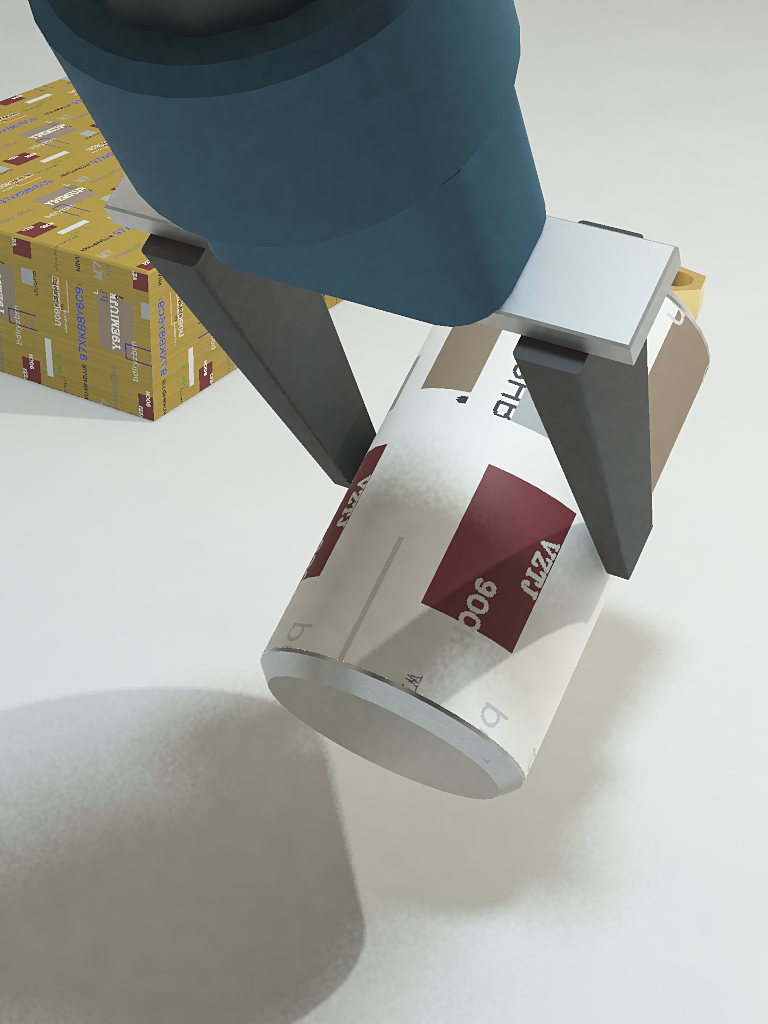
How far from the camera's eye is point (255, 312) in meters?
0.34

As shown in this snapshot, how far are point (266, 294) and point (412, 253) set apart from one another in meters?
0.08

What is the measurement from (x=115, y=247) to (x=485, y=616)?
29.7 centimetres

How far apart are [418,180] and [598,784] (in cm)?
24.3

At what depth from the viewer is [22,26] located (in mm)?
1063

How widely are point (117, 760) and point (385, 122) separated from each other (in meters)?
0.26

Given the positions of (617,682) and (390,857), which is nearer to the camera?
(390,857)

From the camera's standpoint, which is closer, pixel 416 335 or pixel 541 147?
pixel 416 335

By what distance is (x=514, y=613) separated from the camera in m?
0.36

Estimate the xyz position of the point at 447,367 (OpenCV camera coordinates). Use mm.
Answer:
(15, -33, 390)

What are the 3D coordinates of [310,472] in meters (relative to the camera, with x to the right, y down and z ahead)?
(-0.026, -0.014, 0.593)

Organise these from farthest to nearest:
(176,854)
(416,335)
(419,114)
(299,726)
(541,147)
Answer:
(541,147) → (416,335) → (299,726) → (176,854) → (419,114)

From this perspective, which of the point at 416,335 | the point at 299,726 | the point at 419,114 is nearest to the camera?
the point at 419,114

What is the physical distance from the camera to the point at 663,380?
0.39 meters

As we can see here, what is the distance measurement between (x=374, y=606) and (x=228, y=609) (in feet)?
0.53

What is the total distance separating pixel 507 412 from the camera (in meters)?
0.38

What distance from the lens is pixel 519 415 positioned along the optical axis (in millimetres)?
377

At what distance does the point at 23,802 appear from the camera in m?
0.44

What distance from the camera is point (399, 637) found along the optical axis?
359 mm

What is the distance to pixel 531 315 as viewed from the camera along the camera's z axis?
0.946ft

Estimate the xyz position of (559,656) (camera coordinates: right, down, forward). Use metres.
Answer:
(0.039, 0.032, 0.375)

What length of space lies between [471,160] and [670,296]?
0.14 meters
